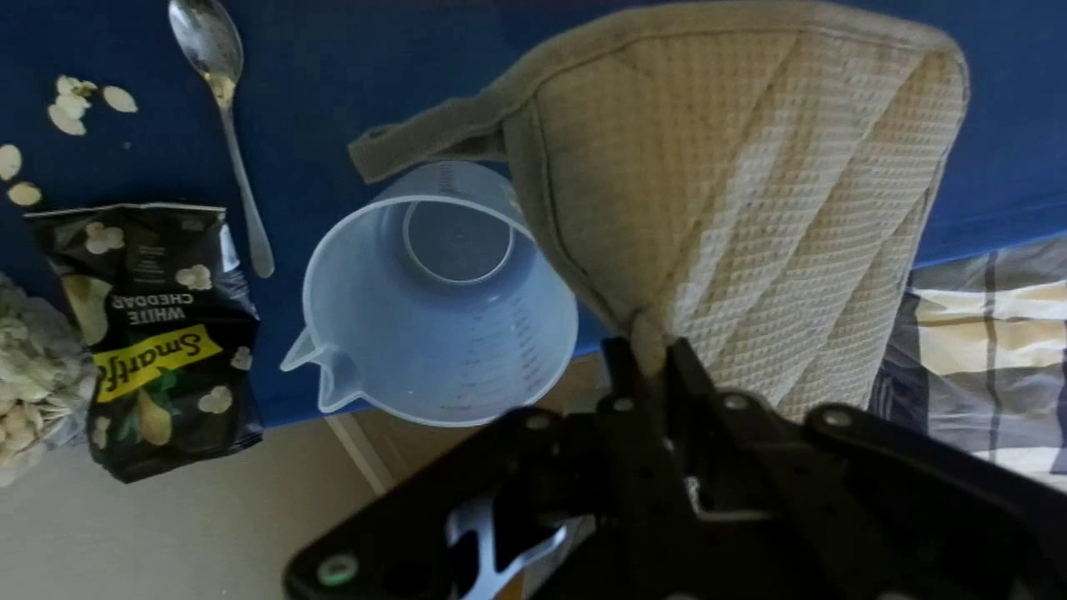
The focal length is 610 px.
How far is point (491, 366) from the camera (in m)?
0.375
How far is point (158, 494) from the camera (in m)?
0.943
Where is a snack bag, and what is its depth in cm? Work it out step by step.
Location: (170, 334)
Endpoints: (123, 203), (195, 462)
Apparent size = sqrt((195 - 123)^2 + (462 - 203)^2) = 269 px
True size ≈ 16.5 cm
Distance = focal length * true size / apparent size = 610 * 16.5 / 269 = 37.4 cm
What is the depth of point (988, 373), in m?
0.782
